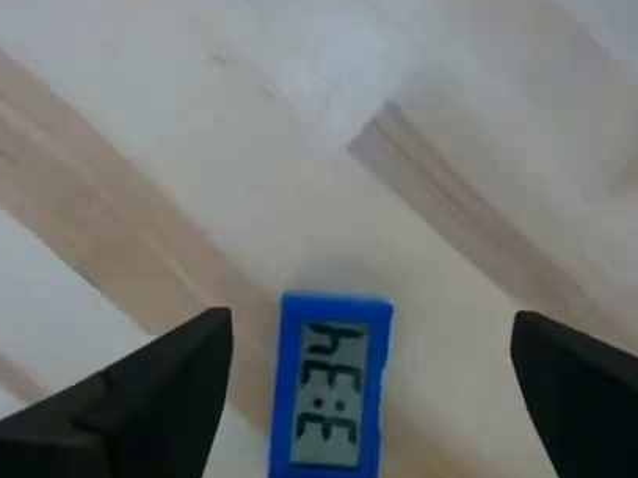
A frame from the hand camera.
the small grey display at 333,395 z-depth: 161 millimetres.
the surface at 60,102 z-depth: 170 millimetres.
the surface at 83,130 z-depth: 170 millimetres.
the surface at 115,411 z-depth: 63 millimetres.
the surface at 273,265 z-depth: 172 millimetres.
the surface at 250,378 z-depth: 172 millimetres.
